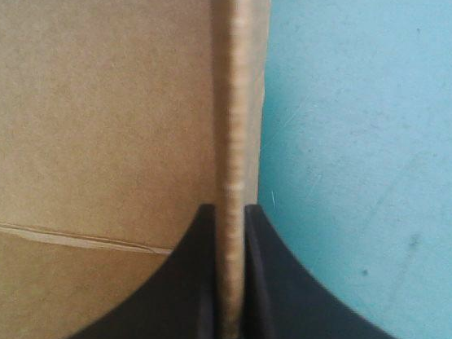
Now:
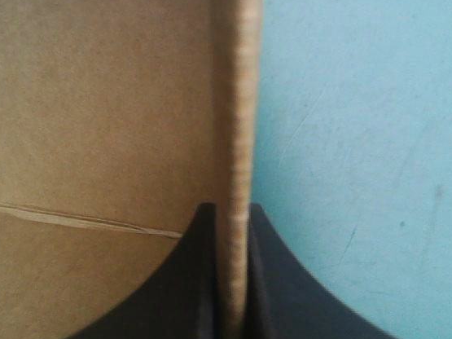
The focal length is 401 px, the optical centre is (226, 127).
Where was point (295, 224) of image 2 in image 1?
hidden
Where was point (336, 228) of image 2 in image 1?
hidden
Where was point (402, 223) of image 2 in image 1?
[365, 272]
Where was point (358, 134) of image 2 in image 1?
[331, 161]
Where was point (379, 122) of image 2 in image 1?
[356, 151]
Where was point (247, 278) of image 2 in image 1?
on the gripper
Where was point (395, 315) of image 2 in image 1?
out of view
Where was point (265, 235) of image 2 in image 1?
on the gripper
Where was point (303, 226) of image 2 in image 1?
hidden
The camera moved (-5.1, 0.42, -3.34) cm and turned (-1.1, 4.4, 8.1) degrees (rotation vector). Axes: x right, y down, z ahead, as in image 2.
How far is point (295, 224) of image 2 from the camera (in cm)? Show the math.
Match in image 1: hidden, so can't triangulate
Depth by eye ≈ 31.1 cm
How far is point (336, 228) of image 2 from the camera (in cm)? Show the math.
Match in image 1: hidden, so can't triangulate
Depth by eye ≈ 30.9 cm
